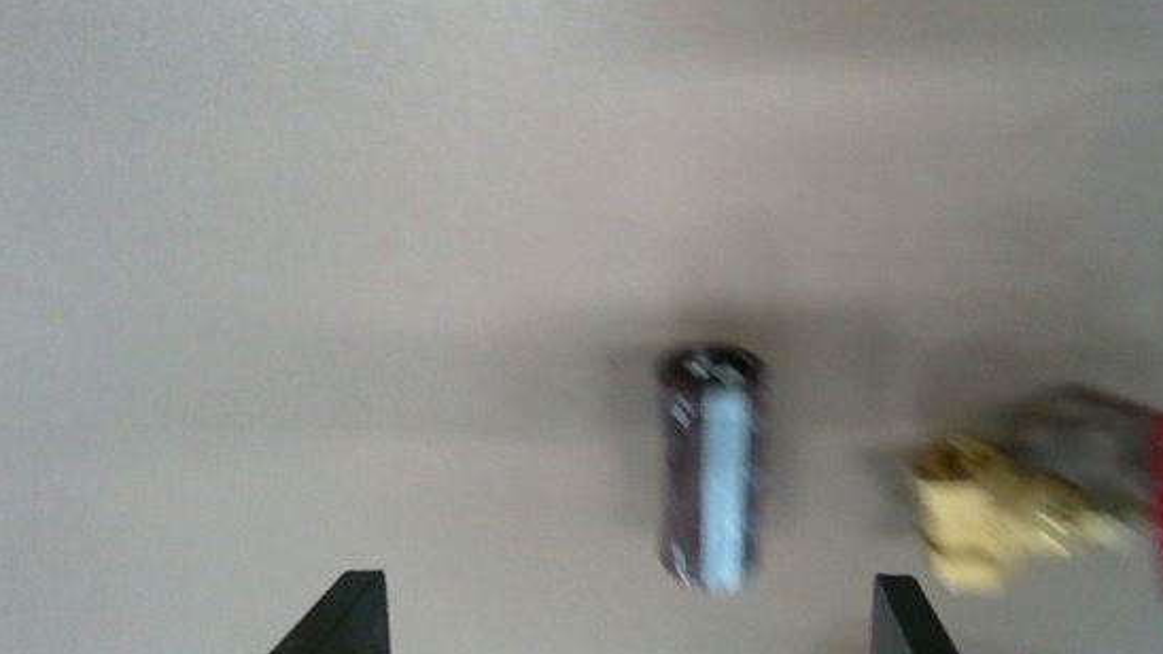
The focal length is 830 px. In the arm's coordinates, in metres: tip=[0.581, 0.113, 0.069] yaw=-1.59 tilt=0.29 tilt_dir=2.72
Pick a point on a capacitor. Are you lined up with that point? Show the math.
Capacitor: pixel (714, 463)
Spot straight below the gripper: (666, 469)
Error right in the picture ≈ 0.013 m
Error up in the picture ≈ 0.004 m
Picture right, in the arm's axes = (cos(yaw), sin(yaw)) = (cos(-1.59), sin(-1.59)) = (-0.019, -1.000)
Picture up, in the arm's axes = (-sin(yaw), cos(yaw)) = (1.000, -0.019)
Move = error right × picture right + error up × picture up = 0.013 × (-0.019, -1.000) + 0.004 × (1.000, -0.019) = (0.004, -0.013) m
Target = tip + move = (0.581, 0.113) + (0.004, -0.013) = (0.585, 0.100) m
Distance to move = √(0.004² + (-0.013)²) = 0.014 m
Lined up (within 0.02 m)? 0.014 < 0.02, so yes
